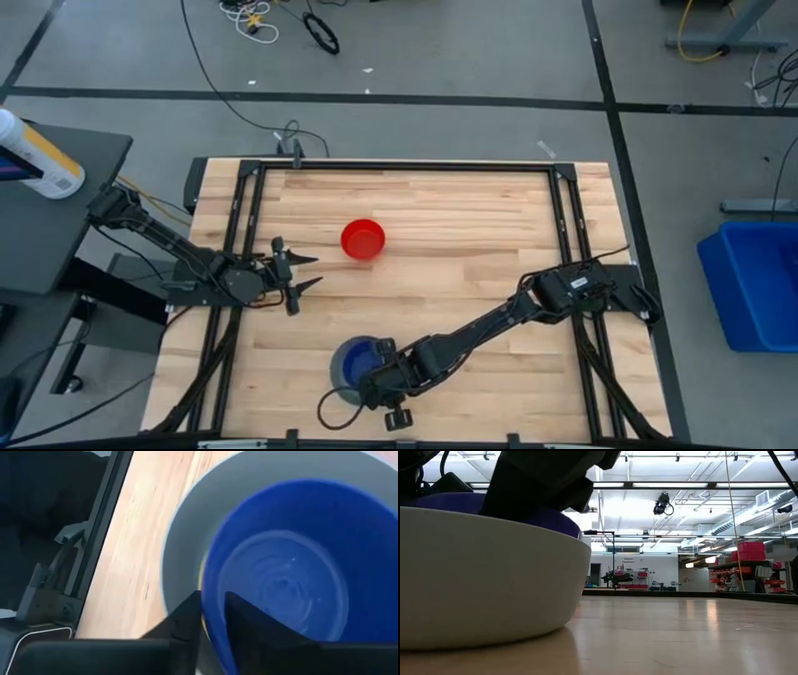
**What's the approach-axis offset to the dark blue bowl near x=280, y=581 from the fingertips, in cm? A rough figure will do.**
3 centimeters

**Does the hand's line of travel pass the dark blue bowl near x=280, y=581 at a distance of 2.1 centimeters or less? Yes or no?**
No

